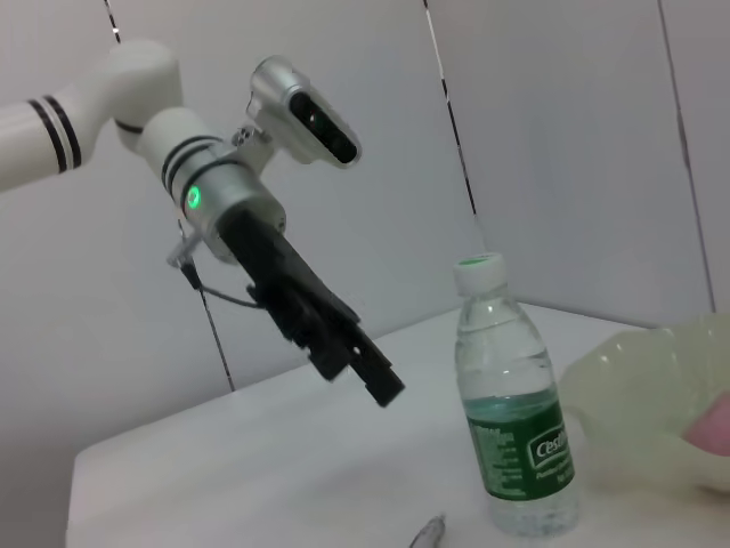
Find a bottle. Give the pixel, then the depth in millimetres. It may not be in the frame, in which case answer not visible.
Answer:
x=514, y=441, 423 mm
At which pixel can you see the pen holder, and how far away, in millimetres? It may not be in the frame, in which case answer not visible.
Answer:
not visible
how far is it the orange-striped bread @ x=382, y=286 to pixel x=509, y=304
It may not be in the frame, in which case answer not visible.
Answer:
not visible
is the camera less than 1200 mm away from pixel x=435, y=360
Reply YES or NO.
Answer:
YES
